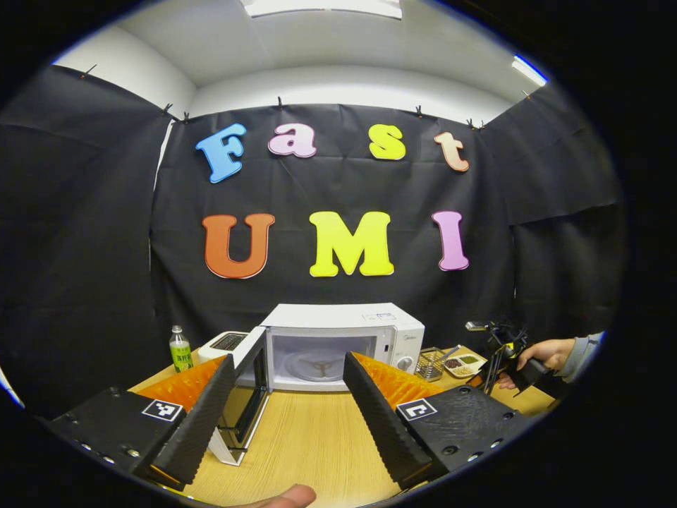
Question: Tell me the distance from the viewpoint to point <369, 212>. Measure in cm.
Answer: Point <369, 212> sits about 93.1 cm away.

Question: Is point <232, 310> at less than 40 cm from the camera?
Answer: No.

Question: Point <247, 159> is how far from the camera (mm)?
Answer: 875 mm or so.

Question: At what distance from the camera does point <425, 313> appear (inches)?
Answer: Roughly 35.3 in.

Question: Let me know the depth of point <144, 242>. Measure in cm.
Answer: I'd estimate 69.9 cm.

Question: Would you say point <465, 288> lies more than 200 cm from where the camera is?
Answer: No.

